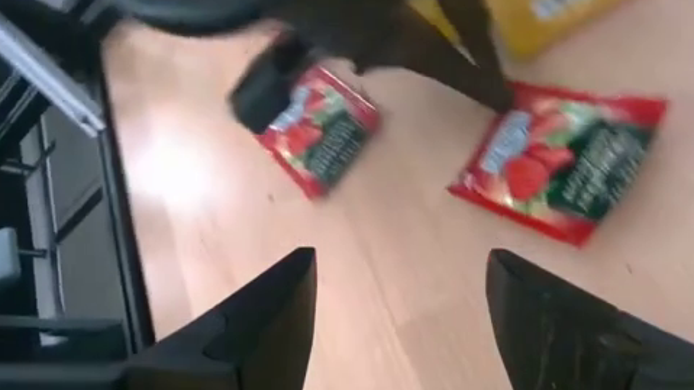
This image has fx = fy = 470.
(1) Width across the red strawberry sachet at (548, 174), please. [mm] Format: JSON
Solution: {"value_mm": 66}
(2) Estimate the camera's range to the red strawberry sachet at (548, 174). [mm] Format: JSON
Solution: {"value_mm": 212}
